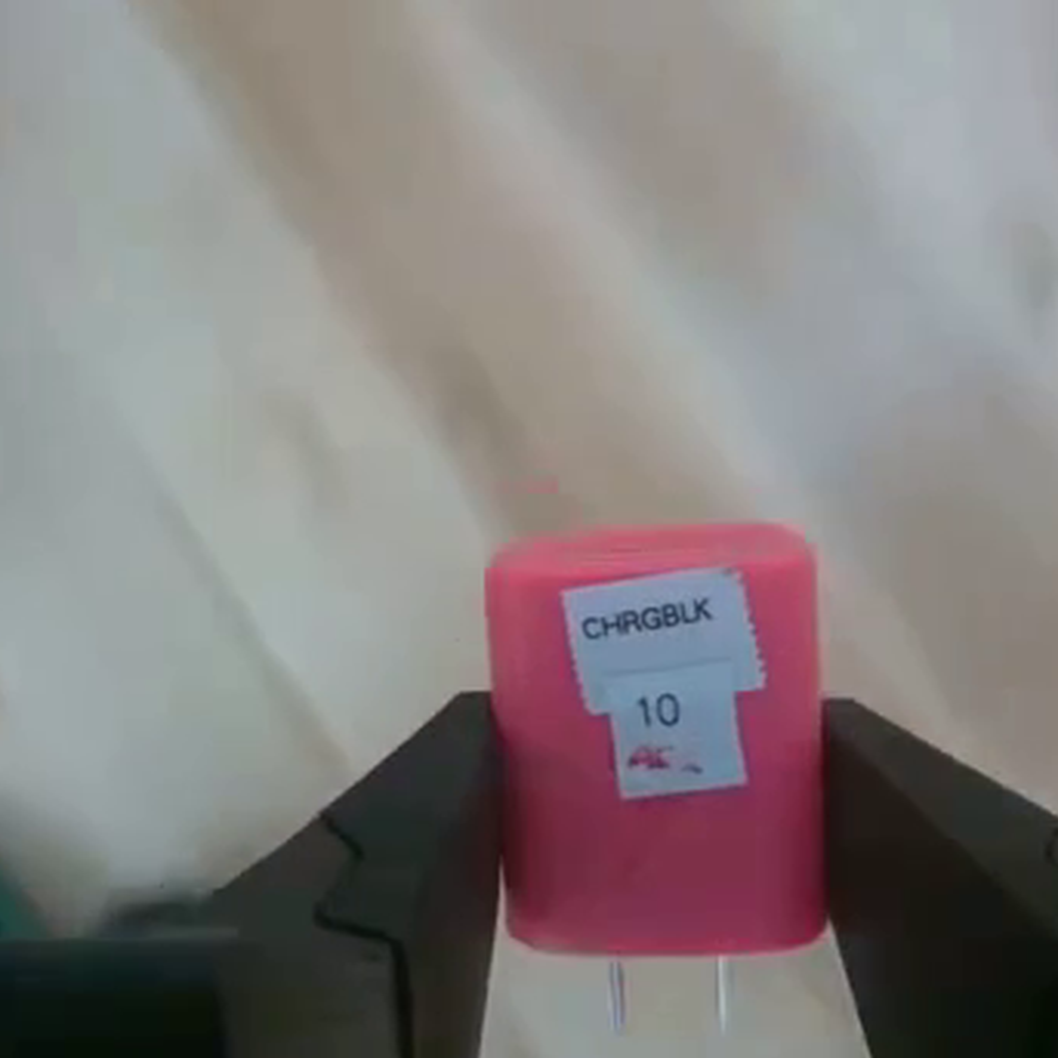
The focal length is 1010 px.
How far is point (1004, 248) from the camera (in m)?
0.16
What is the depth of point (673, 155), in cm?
16.3
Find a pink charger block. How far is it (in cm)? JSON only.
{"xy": [652, 618], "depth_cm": 8.9}
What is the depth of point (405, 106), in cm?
16.8
